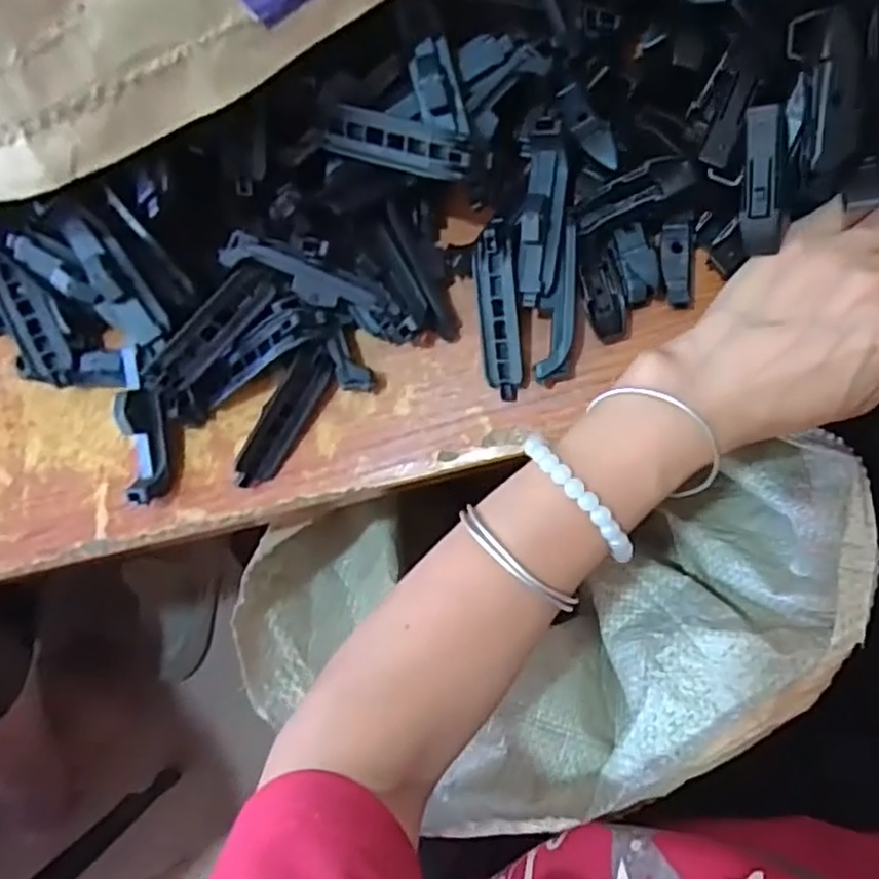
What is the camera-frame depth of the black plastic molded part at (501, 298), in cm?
30.3
